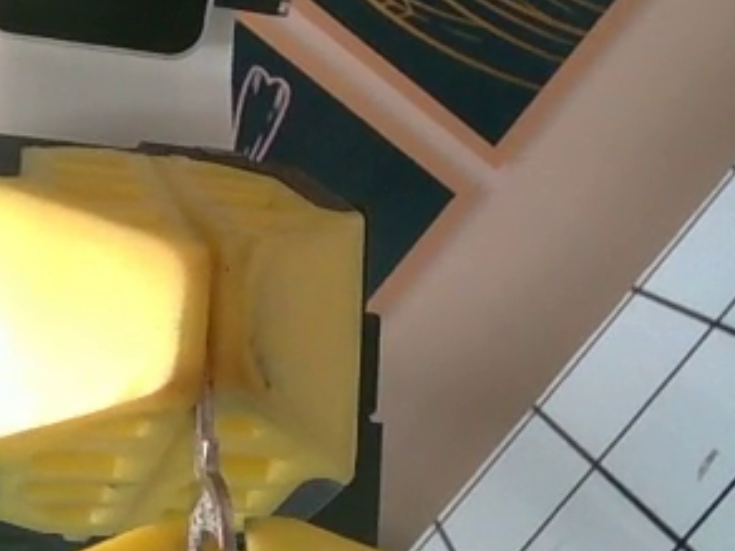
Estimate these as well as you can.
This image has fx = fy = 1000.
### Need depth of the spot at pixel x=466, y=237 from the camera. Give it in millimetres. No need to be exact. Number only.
733

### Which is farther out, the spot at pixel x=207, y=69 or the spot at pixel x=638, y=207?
spot at pixel x=638, y=207

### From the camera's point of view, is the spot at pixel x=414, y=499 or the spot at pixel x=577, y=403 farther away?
spot at pixel x=414, y=499

